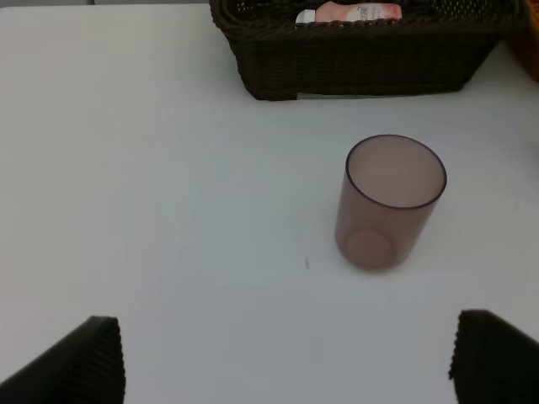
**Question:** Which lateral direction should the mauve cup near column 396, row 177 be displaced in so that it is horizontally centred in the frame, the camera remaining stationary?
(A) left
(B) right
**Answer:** A

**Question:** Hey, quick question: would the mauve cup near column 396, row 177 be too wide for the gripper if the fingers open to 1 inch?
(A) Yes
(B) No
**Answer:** A

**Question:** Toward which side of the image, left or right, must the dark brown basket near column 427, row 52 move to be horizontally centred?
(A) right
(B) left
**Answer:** B

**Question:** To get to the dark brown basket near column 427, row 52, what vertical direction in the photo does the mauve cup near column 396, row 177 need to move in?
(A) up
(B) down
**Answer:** A

